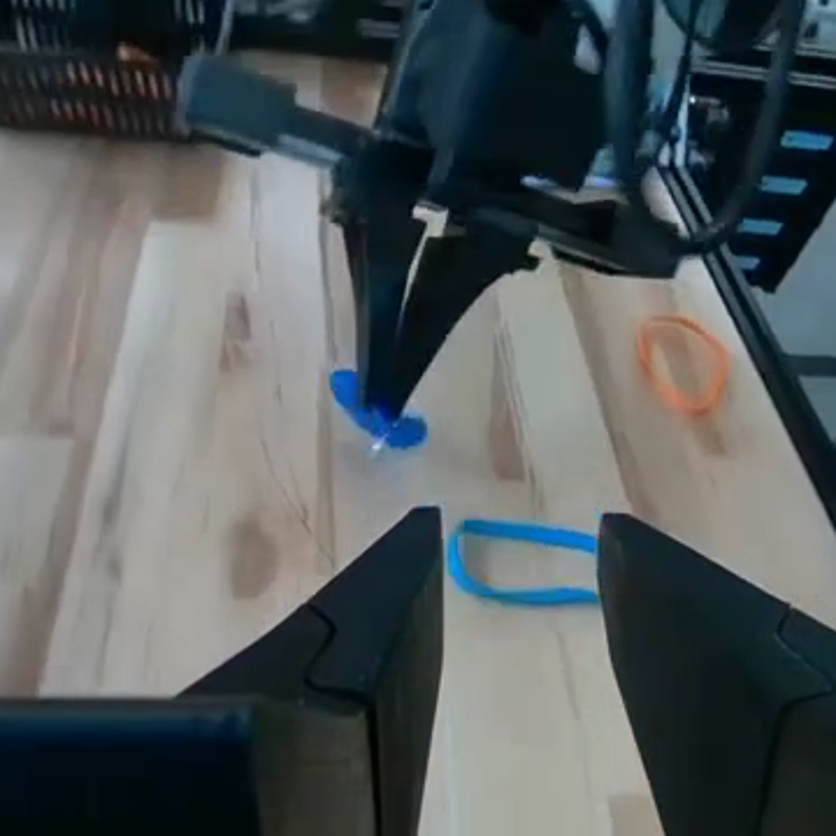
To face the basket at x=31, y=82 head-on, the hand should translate 239 millimeters left and 92 millimeters up.
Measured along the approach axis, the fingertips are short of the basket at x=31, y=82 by 346 millimeters.
